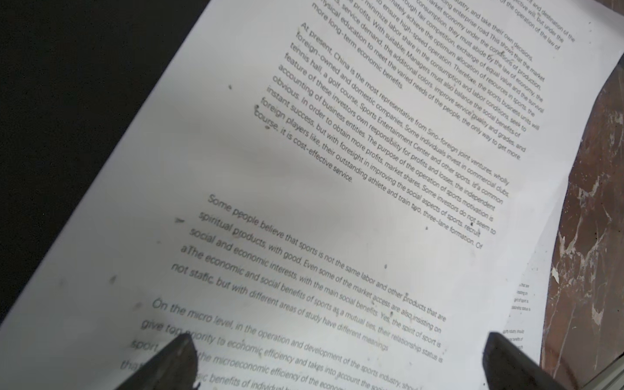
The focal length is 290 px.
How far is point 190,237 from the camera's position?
11.2 cm

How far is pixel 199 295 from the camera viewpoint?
0.115m

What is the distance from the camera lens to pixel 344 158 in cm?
14.1

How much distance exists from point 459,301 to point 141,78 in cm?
18.9

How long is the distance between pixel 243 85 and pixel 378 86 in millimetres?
69

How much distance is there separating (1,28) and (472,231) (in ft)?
0.687

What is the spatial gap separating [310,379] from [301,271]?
5.0 centimetres

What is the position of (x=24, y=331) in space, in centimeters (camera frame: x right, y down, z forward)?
(-8.1, 3.6, 9.2)

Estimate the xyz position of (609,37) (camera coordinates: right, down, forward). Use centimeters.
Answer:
(20.6, -10.2, 17.9)

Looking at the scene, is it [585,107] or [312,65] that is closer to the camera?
[312,65]

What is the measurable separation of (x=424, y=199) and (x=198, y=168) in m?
0.116

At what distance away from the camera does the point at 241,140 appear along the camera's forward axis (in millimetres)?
118

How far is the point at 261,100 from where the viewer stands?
0.121 metres

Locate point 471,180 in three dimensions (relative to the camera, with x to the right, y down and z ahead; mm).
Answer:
(97, -8, 167)

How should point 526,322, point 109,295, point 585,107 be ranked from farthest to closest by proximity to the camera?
1. point 526,322
2. point 585,107
3. point 109,295

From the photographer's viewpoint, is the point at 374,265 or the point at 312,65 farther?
the point at 374,265

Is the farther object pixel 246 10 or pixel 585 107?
pixel 585 107

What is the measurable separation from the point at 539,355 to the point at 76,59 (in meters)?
0.409

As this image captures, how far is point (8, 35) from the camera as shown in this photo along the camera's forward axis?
0.086 meters

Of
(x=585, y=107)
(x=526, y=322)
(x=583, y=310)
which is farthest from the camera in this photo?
(x=583, y=310)

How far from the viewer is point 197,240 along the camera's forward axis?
0.371 ft

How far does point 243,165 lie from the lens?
119mm

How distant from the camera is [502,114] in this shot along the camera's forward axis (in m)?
0.170
